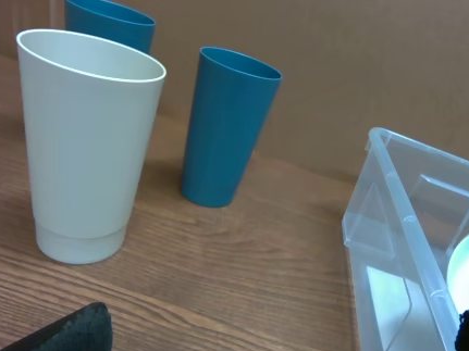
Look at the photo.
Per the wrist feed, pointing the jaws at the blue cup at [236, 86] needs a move up.
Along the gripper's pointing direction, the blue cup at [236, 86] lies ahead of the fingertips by 28.1 cm.
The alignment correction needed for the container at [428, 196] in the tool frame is 19.3 cm right and 14.2 cm down.
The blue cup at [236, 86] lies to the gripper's left.
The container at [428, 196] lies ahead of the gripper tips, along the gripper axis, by 36.8 cm.
